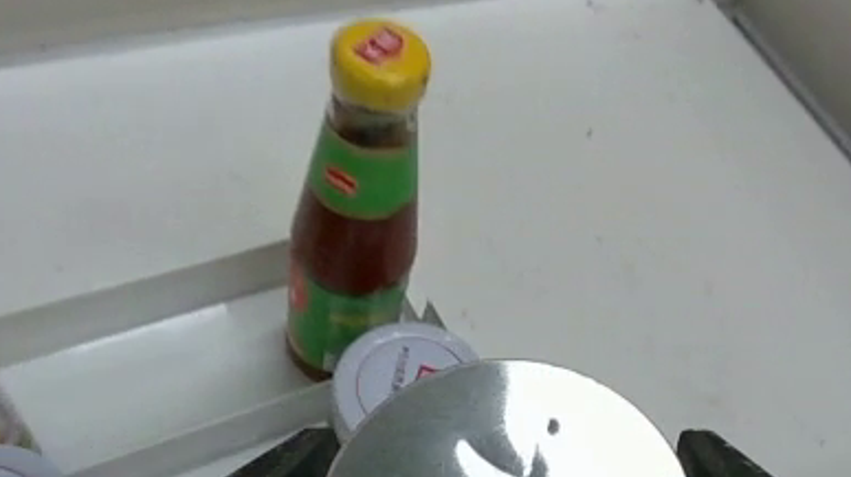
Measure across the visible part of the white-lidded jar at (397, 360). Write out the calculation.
True span ≈ 5.3 cm
Endpoints: (333, 400), (445, 331)
Span in the image = √((445 - 333)² + (400 - 331)²) = 132 px
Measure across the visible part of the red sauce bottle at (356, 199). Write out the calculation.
True span ≈ 4.4 cm
Endpoints: (301, 195), (417, 204)
Span in the image = √((417 - 301)² + (204 - 195)²) = 116 px
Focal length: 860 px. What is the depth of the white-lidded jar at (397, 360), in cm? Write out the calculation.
Depth = focal length · true span / span in the image = 860 · 5.3 / 132 = 34.5 cm
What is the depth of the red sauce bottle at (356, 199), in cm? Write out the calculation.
Depth = focal length · true span / span in the image = 860 · 4.4 / 116 = 32.6 cm
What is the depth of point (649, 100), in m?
0.603
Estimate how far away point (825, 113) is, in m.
0.666
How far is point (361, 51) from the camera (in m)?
0.277
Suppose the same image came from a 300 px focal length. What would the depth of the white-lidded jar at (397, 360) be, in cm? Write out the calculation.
Depth = focal length · true span / span in the image = 300 · 5.3 / 132 = 12.0 cm
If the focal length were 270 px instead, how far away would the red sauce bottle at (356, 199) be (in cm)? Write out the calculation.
Depth = focal length · true span / span in the image = 270 · 4.4 / 116 = 10.2 cm
